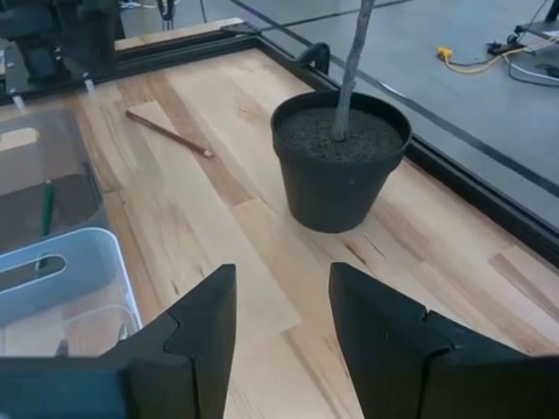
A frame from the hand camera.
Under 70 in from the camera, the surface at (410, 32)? no
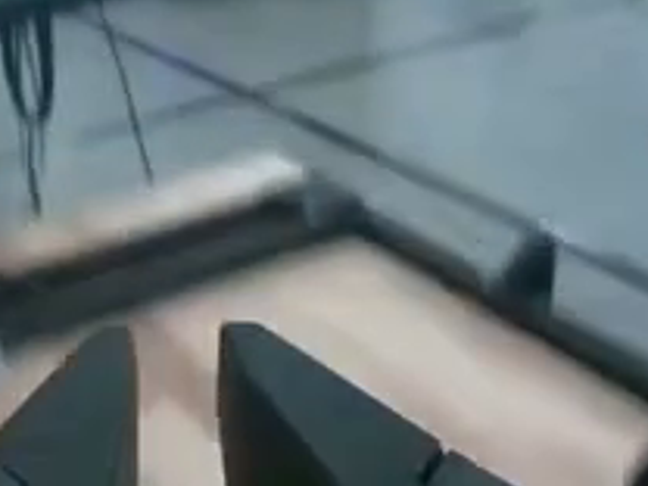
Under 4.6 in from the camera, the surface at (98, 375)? yes
